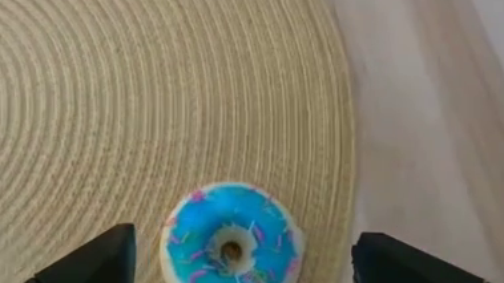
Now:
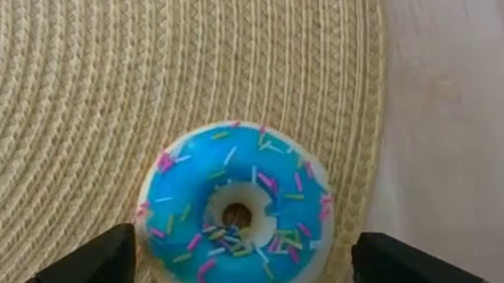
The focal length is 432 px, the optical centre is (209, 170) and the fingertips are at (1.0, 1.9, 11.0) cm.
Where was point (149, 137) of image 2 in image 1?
[185, 194]
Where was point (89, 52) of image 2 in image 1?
[142, 134]
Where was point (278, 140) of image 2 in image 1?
[268, 200]
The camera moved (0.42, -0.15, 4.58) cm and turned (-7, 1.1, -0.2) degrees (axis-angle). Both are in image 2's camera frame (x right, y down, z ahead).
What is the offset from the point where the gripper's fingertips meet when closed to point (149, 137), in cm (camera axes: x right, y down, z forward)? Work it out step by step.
In image 1: (185, 194)
Lens distortion: small
Corrected for the turn = (185, 194) rotated by (7, -1.1, 0.2) degrees = (177, 141)
Shift in x = 177 - 149 = 28 px
Pixels from centre = 177 - 209 = -32 px
Depth = (focal length * move right - pixels from centre * move ahead) / shift = (432 * 0.42 - (-32) * 4.58) / 28 = (181.44 - (-146.56)) / 28 = 328 / 28 = 11.7 cm
Right of the camera = (x - centre x) * depth / focal length = (149 - 209) * 11.7 / 432 = -1.6 cm
Down from the camera = (y - centre y) * depth / focal length = (137 - 170) * 11.7 / 432 = -0.9 cm
From the fingertips = (right, down, depth) - fingertips = (-1.6, -0.9, 11.7) - (1.0, 1.9, 11.0) = (-2.6, -2.8, 0.7) cm
Would closing now pinch that exact spot? no
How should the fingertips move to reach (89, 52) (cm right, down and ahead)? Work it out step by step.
In image 1: (142, 134)
Lens distortion: small
Corrected for the turn = (142, 134) rotated by (7, -1.1, 0.2) degrees = (132, 80)
Shift in x = 132 - 89 = 43 px
Pixels from centre = 132 - 209 = -77 px
Depth = (focal length * move right - pixels from centre * move ahead) / shift = (432 * 0.42 - (-77) * 4.58) / 43 = (181.44 - (-352.66)) / 43 = 534.1 / 43 = 12.4 cm
Right of the camera = (x - centre x) * depth / focal length = (89 - 209) * 12.4 / 432 = -3.4 cm
Down from the camera = (y - centre y) * depth / focal length = (52 - 170) * 12.4 / 432 = -3.4 cm
From the fingertips = (right, down, depth) - fingertips = (-3.4, -3.4, 12.4) - (1.0, 1.9, 11.0) = (-4.4, -5.3, 1.4) cm
Would closing now pinch that exact spot? no
